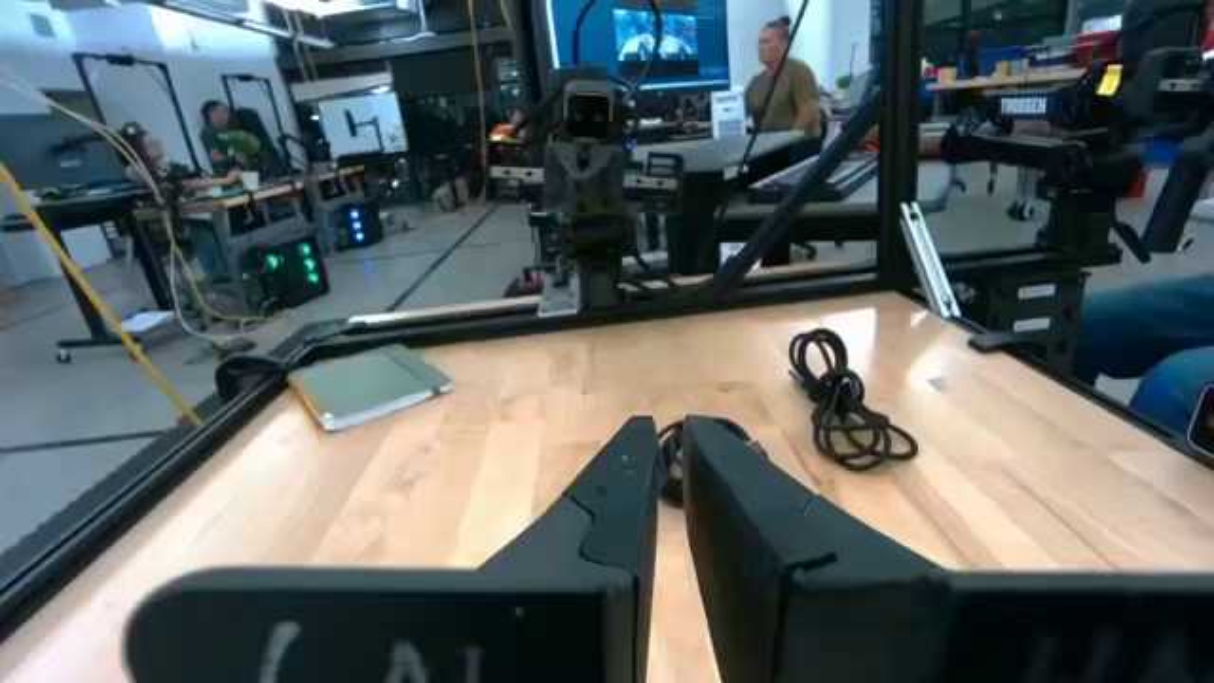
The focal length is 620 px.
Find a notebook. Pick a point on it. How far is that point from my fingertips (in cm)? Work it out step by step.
Where the fingertips would meet: pixel (669, 454), depth: about 11.0 cm
Notebook: pixel (355, 387), depth: about 63.8 cm
Ahead = object depth - fingertip depth = 63.8 - 11.0 = 52.8 cm
Right of the fingertips: about -27.7 cm
Down from the fingertips: about 2.4 cm
Straight-line distance = sqrt(ahead^2 + right^2 + down^2) = sqrt(52.8^2 + (-27.7)^2 + 2.4^2) = 59.7 cm
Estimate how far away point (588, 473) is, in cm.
8.2
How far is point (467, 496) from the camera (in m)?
0.442
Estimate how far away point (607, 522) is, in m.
0.068
